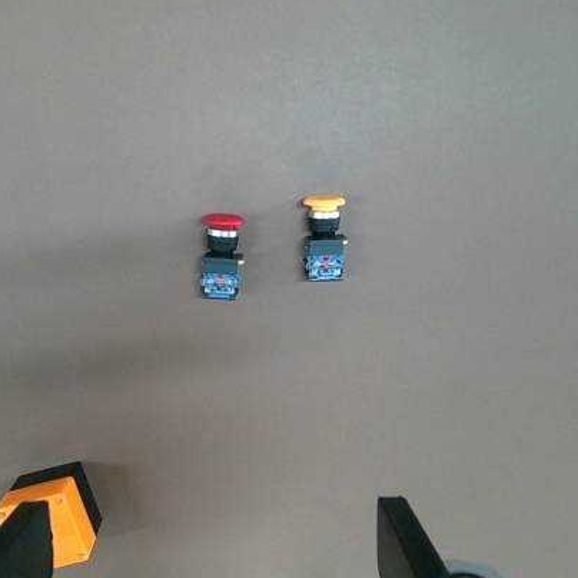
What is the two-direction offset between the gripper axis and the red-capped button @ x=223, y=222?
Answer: Left: 0.01 meters, then up: 0.10 meters
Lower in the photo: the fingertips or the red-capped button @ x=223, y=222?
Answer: The fingertips
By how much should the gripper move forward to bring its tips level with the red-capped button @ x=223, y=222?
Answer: Roughly 0.35 meters
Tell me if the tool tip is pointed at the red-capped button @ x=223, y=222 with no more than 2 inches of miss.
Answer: Nope
